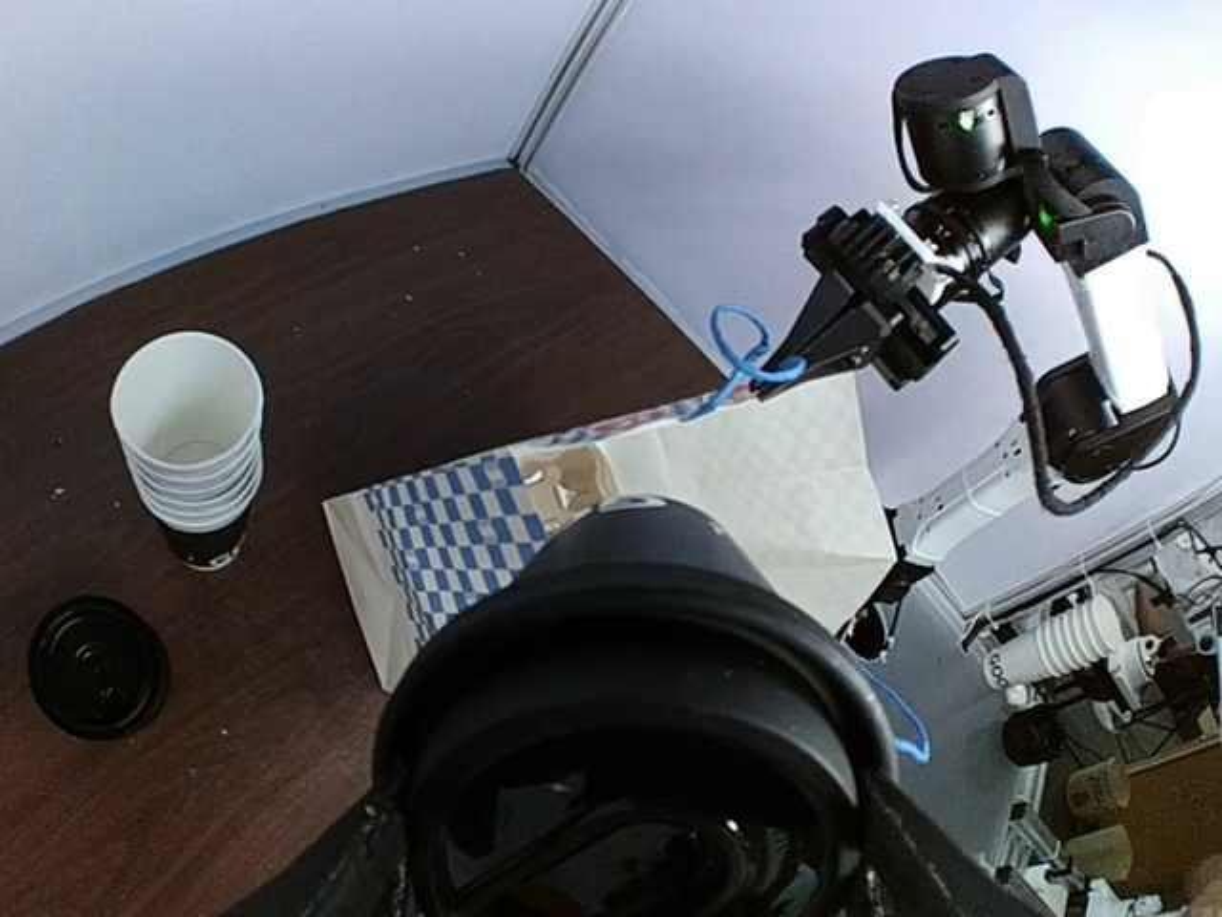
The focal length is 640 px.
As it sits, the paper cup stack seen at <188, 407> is 19.3 cm tall.
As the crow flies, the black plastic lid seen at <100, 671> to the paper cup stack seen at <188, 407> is 17.6 cm.
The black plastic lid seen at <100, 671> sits 29.4 cm from the camera.
